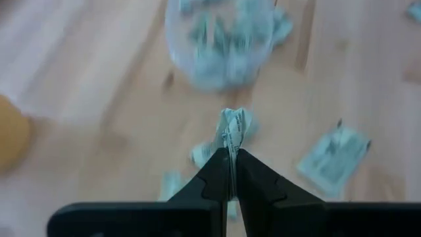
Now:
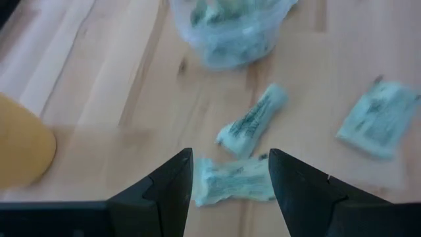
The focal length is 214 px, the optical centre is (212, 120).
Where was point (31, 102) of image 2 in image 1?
[12, 87]
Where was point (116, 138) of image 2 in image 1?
[94, 138]
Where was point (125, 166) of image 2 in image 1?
[99, 167]
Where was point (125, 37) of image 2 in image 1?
[119, 39]
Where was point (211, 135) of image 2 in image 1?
[185, 150]
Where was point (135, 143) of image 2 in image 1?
[112, 146]
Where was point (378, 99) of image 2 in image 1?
[336, 139]
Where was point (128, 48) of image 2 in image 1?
[120, 50]
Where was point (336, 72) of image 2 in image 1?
[306, 109]
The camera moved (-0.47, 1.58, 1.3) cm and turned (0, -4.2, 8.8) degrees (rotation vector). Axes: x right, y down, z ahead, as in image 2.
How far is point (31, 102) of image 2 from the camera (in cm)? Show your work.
In image 1: (12, 87)
Lens distortion: small
With the camera's turn undone = (12, 87) rotated by (0, 4.2, -8.8) degrees = (37, 117)
Parallax in y = 117 − 102 = 15 px
Pixels from centre = 117 − 120 = -3 px
Depth = (focal length × move down − pixels from centre × move ahead) / parallax = (214 × 1.58 − (-3) × 1.3) / 15 = (338.12 − (-3.9)) / 15 = 342.02 / 15 = 22.8 cm
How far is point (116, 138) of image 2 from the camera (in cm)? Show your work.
In image 1: (94, 138)
Lens distortion: small
With the camera's turn undone = (94, 138) rotated by (0, 4.2, -8.8) degrees = (118, 153)
Parallax in y = 153 − 138 = 15 px
Pixels from centre = 153 − 120 = 33 px
Depth = (focal length × move down − pixels from centre × move ahead) / parallax = (214 × 1.58 − 33 × 1.3) / 15 = (338.12 − 42.9) / 15 = 295.22 / 15 = 19.7 cm
